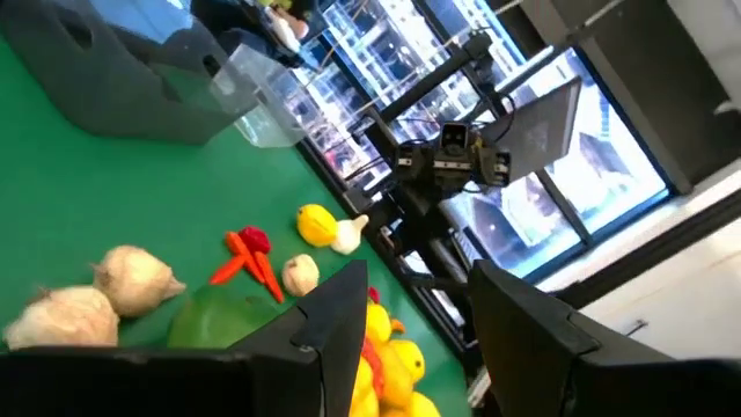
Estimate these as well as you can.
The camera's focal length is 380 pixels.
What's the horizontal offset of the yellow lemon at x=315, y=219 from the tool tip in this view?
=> 90 mm left
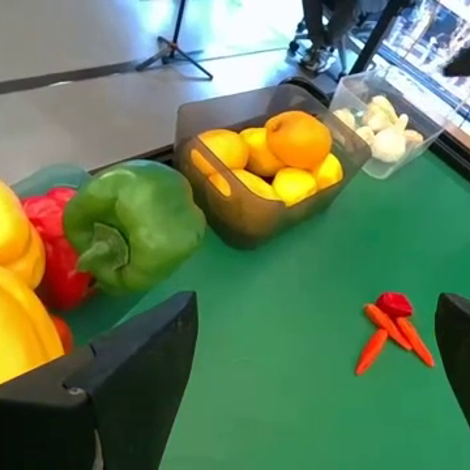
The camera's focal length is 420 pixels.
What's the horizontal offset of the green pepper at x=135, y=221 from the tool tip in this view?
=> 90 mm left
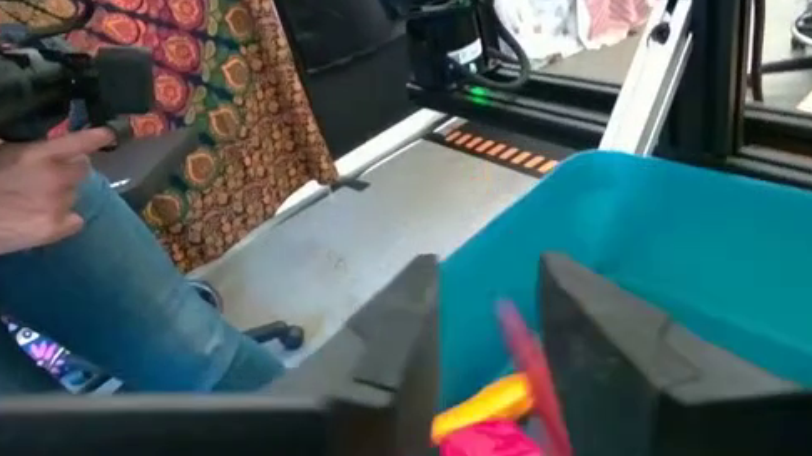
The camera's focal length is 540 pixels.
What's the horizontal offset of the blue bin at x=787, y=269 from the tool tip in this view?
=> 122 mm right
